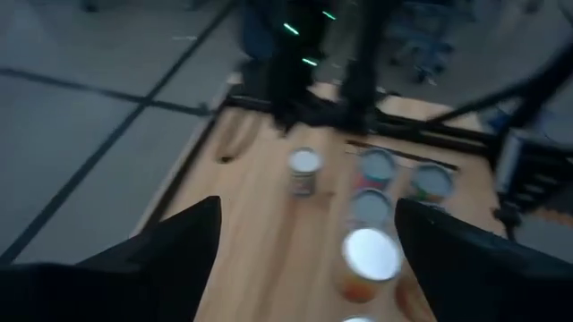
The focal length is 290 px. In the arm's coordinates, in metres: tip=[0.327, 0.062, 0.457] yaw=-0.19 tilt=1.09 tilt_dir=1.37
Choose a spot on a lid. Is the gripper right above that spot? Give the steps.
Lid: pixel (371, 251)
Going straight down, the gripper lands: below the image
Gap right in the image ≈ 0.092 m
Gap up in the image ≈ 0.093 m
Image right, in the arm's axes = (cos(yaw), sin(yaw)) = (cos(-0.19), sin(-0.19)) = (0.982, -0.189)
Image up, in the arm's axes = (-sin(yaw), cos(yaw)) = (0.189, 0.982)
Move = gap right · image right + gap up · image up = 0.092 · (0.982, -0.189) + 0.093 · (0.189, 0.982) = (0.108, 0.074) m
Target = tip + move = (0.327, 0.062) + (0.108, 0.074) = (0.435, 0.136) m
Length of the move = √(0.108² + 0.074²) = 0.131 m
Lined up (within 0.02 m)? 0.131 ≥ 0.02, so no
